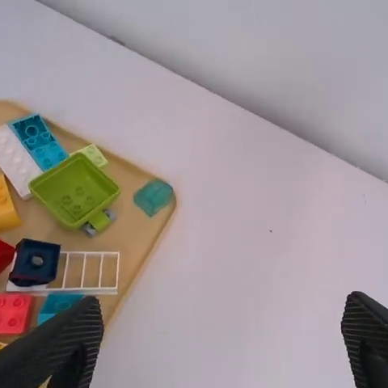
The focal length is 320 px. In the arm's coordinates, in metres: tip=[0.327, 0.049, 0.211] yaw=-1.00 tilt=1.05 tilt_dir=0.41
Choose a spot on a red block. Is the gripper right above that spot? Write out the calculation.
Red block: at (7, 314)
Going straight down, the gripper lands at: (153, 371)
Offset right in the picture ≈ -0.132 m
Offset up in the picture ≈ 0.041 m
Picture right, in the arm's axes = (cos(yaw), sin(yaw)) = (cos(-1.00), sin(-1.00)) = (0.540, -0.841)
Picture up, in the arm's axes = (-sin(yaw), cos(yaw)) = (0.841, 0.540)
Move = offset right · picture right + offset up · picture up = -0.132 · (0.540, -0.841) + 0.041 · (0.841, 0.540) = (-0.037, 0.133) m
Target = tip + move = (0.327, 0.049) + (-0.037, 0.133) = (0.290, 0.182) m
Distance to move = √((-0.037)² + 0.133²) = 0.138 m
Lined up (within 0.02 m)? 0.138 ≥ 0.02, so no
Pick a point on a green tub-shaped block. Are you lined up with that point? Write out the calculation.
Green tub-shaped block: at (74, 192)
Going straight down, the gripper lands at: (153, 371)
Offset right in the picture ≈ -0.104 m
Offset up in the picture ≈ 0.165 m
Picture right, in the arm's axes = (cos(yaw), sin(yaw)) = (cos(-1.00), sin(-1.00)) = (0.540, -0.841)
Picture up, in the arm's axes = (-sin(yaw), cos(yaw)) = (0.841, 0.540)
Move = offset right · picture right + offset up · picture up = -0.104 · (0.540, -0.841) + 0.165 · (0.841, 0.540) = (0.083, 0.177) m
Target = tip + move = (0.327, 0.049) + (0.083, 0.177) = (0.410, 0.226) m
Distance to move = √(0.083² + 0.177²) = 0.195 m
Lined up (within 0.02 m)? 0.195 ≥ 0.02, so no
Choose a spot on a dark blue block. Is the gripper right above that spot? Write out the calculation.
Dark blue block: at (34, 262)
Going straight down, the gripper lands at: (153, 371)
Offset right in the picture ≈ -0.116 m
Offset up in the picture ≈ 0.078 m
Picture right, in the arm's axes = (cos(yaw), sin(yaw)) = (cos(-1.00), sin(-1.00)) = (0.540, -0.841)
Picture up, in the arm's axes = (-sin(yaw), cos(yaw)) = (0.841, 0.540)
Move = offset right · picture right + offset up · picture up = -0.116 · (0.540, -0.841) + 0.078 · (0.841, 0.540) = (0.003, 0.140) m
Target = tip + move = (0.327, 0.049) + (0.003, 0.140) = (0.330, 0.189) m
Distance to move = √(0.003² + 0.140²) = 0.140 m
Lined up (within 0.02 m)? 0.140 ≥ 0.02, so no
